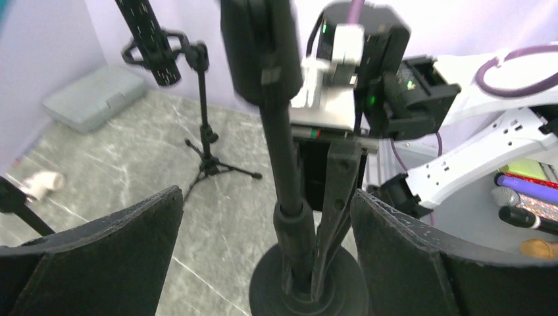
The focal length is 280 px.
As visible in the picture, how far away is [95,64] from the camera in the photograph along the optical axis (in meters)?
0.73

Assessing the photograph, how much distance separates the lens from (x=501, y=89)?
285 mm

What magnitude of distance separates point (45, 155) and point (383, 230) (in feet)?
2.34

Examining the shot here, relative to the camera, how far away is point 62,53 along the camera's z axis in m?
0.63

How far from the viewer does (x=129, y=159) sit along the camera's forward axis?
612 millimetres

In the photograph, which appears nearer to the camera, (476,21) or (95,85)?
(476,21)

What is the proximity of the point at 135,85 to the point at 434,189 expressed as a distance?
27.36 inches

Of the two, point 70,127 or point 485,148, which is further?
point 70,127

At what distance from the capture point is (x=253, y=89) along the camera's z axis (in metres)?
0.09

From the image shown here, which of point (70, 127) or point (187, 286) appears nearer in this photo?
point (187, 286)

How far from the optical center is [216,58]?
2.281 ft

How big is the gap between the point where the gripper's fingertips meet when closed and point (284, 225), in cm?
2.2

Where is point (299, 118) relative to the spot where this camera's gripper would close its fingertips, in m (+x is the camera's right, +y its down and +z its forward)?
(0.021, -0.047, 0.056)

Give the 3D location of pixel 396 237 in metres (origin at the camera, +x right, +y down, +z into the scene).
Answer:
(0.039, 0.026, 0.092)

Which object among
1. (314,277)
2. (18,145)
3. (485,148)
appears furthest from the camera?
(18,145)

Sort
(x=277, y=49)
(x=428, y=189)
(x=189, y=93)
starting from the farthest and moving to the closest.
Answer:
(x=189, y=93) > (x=428, y=189) > (x=277, y=49)

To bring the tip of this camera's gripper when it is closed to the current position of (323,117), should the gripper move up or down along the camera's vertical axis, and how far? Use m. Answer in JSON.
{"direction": "up", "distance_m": 0.047}

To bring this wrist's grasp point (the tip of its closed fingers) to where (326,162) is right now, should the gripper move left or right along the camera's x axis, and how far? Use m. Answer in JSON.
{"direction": "right", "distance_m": 0.041}

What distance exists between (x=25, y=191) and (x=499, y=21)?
916 millimetres

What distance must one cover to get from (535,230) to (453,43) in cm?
47.8

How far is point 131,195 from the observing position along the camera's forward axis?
561 mm

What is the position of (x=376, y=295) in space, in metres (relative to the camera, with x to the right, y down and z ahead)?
(0.038, 0.053, 0.110)

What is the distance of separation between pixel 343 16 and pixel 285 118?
0.507 feet

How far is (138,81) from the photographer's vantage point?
70.8 cm

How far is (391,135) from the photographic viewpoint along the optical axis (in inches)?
11.16

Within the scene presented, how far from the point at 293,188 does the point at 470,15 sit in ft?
1.97

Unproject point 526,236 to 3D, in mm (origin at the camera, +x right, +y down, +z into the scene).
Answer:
(570, 175, 646)
